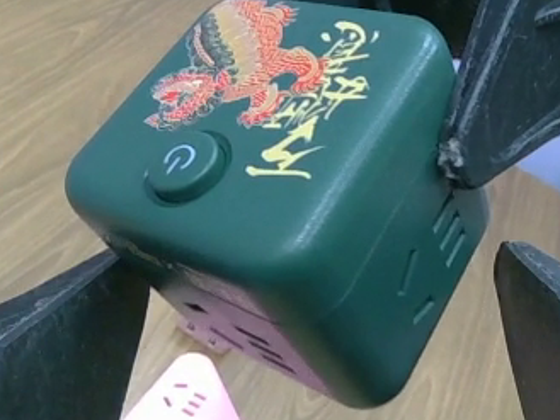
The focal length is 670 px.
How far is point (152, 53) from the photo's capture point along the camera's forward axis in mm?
696

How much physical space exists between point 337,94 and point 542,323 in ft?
0.180

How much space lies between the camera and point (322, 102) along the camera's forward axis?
0.346 ft

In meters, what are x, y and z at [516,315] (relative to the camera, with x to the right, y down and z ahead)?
(0.049, 0.022, 0.134)

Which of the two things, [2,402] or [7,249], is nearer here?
[2,402]

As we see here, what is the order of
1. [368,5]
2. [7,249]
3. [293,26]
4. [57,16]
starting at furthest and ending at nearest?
[57,16]
[7,249]
[368,5]
[293,26]

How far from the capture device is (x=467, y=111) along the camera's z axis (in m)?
0.110

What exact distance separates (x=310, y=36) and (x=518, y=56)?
0.037 metres

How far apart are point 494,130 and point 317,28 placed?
0.036 metres

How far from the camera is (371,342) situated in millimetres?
113

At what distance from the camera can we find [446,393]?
514 millimetres

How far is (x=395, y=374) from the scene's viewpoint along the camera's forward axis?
0.402 ft

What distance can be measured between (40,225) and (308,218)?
45.2 cm

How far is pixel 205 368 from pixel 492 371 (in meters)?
0.251

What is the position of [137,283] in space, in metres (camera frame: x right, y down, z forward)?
(-0.031, 0.016, 0.149)

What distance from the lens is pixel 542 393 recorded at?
117mm

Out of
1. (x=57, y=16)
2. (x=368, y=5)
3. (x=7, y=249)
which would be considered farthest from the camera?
(x=57, y=16)

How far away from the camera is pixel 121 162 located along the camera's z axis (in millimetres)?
115

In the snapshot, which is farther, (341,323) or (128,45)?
(128,45)

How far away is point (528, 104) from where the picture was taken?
121mm

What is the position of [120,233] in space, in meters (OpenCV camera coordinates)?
(-0.026, 0.004, 0.113)

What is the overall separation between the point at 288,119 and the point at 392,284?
0.108ft

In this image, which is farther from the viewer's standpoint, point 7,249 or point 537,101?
point 7,249
